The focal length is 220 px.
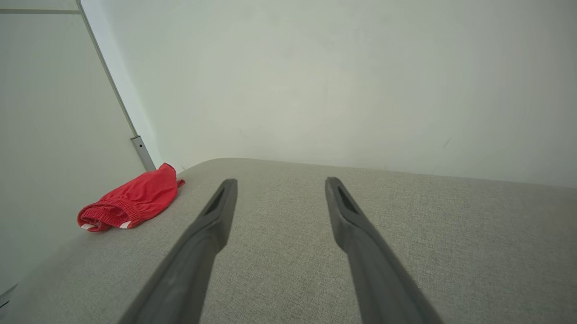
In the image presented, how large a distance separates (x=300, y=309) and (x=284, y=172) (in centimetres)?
26.7

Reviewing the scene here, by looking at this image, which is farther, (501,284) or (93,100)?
(93,100)

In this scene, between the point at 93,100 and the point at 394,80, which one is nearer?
the point at 394,80

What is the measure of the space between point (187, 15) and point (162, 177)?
52.3 cm

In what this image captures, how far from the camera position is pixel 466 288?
0.550 ft

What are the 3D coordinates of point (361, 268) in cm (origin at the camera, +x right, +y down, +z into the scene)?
(2.3, 3.3, 6.8)

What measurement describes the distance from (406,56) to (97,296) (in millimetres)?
598

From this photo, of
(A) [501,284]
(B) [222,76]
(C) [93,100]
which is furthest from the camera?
(C) [93,100]

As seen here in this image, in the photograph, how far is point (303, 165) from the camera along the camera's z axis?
0.46m

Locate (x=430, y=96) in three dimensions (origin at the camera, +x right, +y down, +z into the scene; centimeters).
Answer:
(27.7, -12.5, 42.0)

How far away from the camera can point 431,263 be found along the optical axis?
0.19m

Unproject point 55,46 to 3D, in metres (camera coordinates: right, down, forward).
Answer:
(-0.794, -0.395, 0.706)

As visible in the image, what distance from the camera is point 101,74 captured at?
0.84 meters

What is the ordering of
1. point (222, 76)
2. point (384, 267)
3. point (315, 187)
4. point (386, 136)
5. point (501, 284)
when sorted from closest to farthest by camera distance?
point (384, 267) < point (501, 284) < point (315, 187) < point (386, 136) < point (222, 76)

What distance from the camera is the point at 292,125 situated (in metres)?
0.61

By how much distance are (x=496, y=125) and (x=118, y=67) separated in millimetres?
1226

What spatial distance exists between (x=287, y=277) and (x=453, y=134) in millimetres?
423

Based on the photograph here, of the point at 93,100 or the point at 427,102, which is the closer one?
the point at 427,102

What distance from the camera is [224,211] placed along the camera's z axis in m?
0.09

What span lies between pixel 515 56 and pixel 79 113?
1.22 metres

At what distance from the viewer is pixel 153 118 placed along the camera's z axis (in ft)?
3.15

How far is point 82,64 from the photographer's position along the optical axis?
77.9cm

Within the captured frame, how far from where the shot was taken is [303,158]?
630 millimetres
